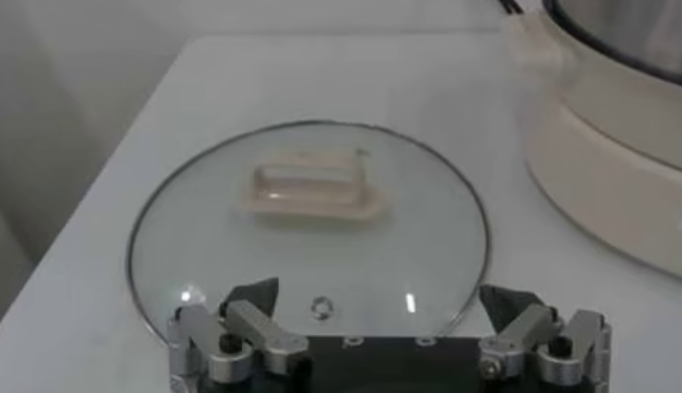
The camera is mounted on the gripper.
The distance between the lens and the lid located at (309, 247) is 38.6 cm.
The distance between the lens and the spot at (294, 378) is 14.7 cm.
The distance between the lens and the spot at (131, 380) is 32.0 cm.
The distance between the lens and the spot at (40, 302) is 36.9 cm.
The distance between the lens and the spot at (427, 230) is 39.6 cm.
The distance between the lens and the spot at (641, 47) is 28.1 cm.
